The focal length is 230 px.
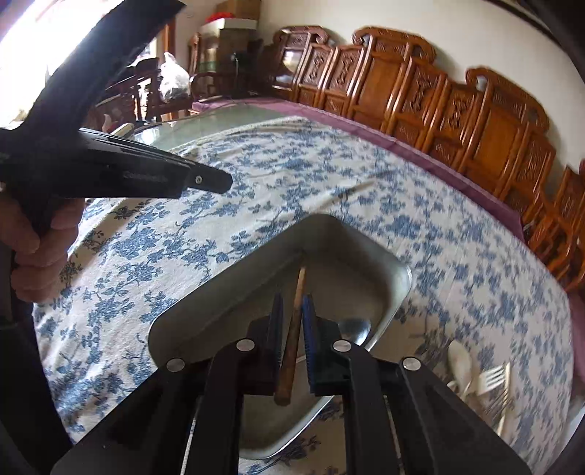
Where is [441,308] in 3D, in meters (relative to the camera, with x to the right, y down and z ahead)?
(0.182, 0.075, 0.221)

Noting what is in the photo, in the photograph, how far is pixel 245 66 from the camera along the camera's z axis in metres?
1.277

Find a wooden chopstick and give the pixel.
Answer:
[294, 322]

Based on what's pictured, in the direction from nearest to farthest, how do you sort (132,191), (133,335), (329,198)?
(132,191)
(133,335)
(329,198)

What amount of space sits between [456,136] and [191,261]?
1222mm

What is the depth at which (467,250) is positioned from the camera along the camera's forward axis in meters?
0.298

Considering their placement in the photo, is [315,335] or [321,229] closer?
[315,335]

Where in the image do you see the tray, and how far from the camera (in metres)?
(391, 292), 0.208 metres

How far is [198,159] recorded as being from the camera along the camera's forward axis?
40.4 cm

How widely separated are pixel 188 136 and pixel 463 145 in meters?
1.175

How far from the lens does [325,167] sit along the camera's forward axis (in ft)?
1.361

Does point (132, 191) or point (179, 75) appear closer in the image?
point (132, 191)

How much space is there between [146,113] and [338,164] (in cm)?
134.5

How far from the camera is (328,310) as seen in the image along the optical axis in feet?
0.696

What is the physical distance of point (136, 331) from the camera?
17.2 centimetres

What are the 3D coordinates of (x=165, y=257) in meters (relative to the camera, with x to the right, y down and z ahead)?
(-0.148, 0.013, 0.238)

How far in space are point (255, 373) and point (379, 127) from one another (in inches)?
51.71

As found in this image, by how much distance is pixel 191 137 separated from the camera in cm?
49.6

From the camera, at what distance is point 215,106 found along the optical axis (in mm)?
1119
